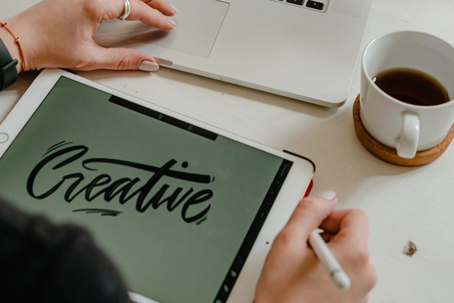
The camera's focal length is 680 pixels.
Can you tell how far the stylus near (329,260) is from the camera, in mm? 510 millimeters
Can you tell how far the surface at (4,71) is from the camera, in mm? 652 millimeters
Can you tell how far the round coaster near (392,152) is from the camera, in mm? 616 millimeters
Can you tell how far the surface at (326,121) is from the camera, in mm? 658 millimeters
Can you tell how far the surface at (99,197) is from the camera, in mm? 606 millimeters
Can you tell how far the surface at (420,92) is from the camera, in mm? 614 millimeters
Between the stylus near (329,260) and the surface at (99,197), what's the distance, in mm? 217 millimeters
